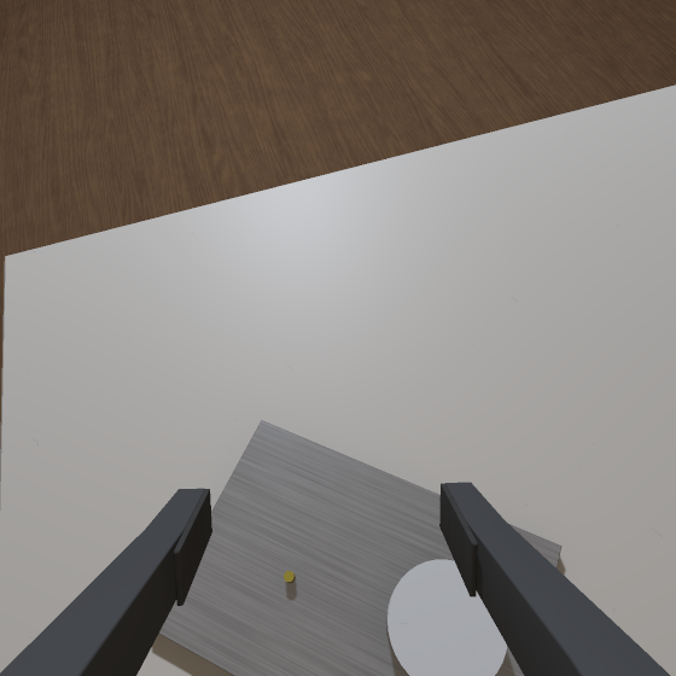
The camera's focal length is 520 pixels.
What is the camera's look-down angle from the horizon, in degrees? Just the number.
59
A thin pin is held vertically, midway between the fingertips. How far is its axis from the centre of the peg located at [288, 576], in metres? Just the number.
0.028
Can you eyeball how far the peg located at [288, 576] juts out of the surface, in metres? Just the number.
0.006
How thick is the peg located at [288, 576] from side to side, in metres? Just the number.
0.005
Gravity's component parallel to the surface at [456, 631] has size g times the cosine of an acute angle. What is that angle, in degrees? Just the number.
90
